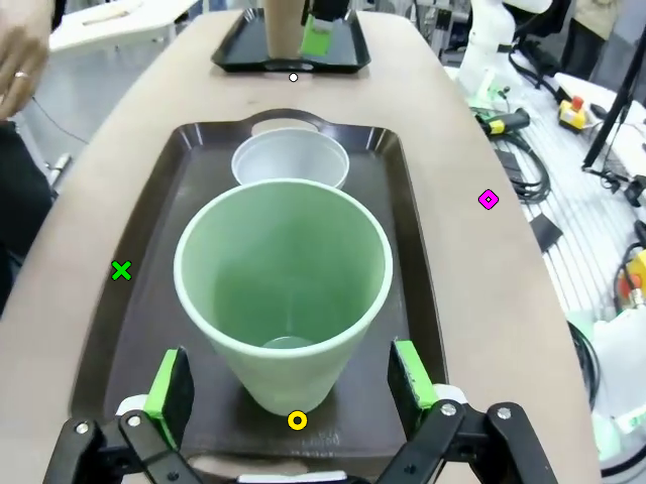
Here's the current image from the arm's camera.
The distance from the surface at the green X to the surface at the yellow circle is twenty-one centimetres.
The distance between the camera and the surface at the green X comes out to thirty-one centimetres.
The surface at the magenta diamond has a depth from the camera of forty-two centimetres.
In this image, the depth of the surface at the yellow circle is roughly twenty-five centimetres.
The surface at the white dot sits fifty-eight centimetres from the camera.
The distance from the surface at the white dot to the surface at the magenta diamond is thirty-eight centimetres.
